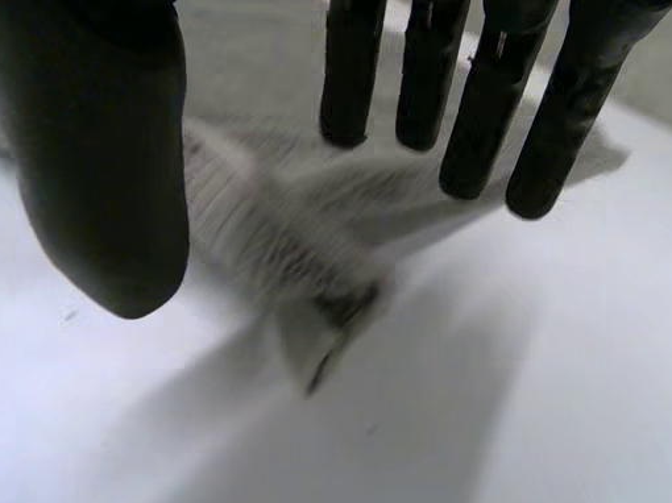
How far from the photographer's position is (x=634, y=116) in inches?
21.39

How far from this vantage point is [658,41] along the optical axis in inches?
20.66

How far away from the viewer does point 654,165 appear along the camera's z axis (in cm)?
45.5

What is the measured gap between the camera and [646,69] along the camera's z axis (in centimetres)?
54.1
